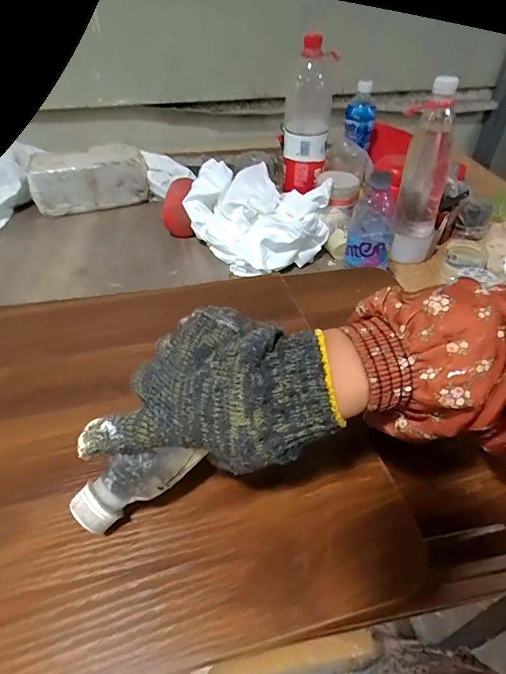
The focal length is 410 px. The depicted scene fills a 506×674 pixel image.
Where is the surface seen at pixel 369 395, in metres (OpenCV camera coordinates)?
(0.064, 0.032, 0.226)

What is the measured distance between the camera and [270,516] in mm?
281

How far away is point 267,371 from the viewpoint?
0.229 meters

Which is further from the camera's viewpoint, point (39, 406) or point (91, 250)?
point (91, 250)

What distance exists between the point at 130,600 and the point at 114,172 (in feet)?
2.579

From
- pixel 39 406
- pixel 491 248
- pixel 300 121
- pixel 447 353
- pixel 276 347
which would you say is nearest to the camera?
pixel 447 353

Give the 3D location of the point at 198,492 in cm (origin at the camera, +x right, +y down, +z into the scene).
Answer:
(-3.9, 11.1, 29.5)

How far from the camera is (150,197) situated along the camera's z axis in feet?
3.023

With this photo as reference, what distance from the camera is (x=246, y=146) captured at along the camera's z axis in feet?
3.793

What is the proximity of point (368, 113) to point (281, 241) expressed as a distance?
1.218 feet

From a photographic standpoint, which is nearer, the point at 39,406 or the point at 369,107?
the point at 39,406

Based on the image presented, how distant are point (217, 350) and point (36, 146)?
103.5 centimetres

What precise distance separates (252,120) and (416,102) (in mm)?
443

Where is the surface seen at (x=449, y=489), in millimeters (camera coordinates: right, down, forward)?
(148, 115, 310)

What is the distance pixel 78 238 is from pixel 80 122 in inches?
16.49

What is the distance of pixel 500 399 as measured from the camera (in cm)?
22.7

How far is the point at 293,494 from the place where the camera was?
11.56 inches

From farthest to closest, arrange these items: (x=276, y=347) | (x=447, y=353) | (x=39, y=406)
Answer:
(x=39, y=406) > (x=276, y=347) > (x=447, y=353)

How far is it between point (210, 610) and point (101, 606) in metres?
0.065

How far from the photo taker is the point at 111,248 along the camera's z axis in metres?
0.767

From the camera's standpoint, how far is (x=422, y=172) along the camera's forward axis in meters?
0.697

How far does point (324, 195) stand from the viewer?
2.378 feet
